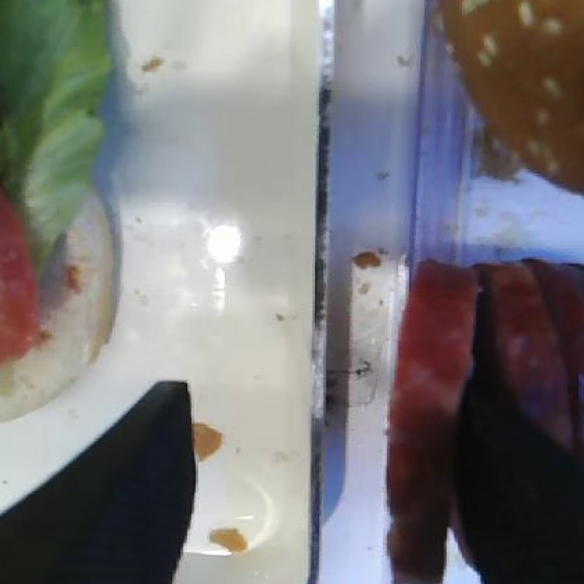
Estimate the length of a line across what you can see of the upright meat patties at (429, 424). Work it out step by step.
True span ≈ 1.1 cm
Opposite edges: (390, 420), (455, 428)
Span in the image = sqrt((455 - 390)^2 + (428 - 420)^2) = 65 px
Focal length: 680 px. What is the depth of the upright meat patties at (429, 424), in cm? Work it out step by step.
Depth = focal length * true span / span in the image = 680 * 1.1 / 65 = 11.5 cm
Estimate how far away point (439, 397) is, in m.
0.112
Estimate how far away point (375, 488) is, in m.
0.192
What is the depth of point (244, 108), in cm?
15.9
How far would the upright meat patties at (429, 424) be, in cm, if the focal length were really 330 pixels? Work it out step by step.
Depth = focal length * true span / span in the image = 330 * 1.1 / 65 = 5.6 cm
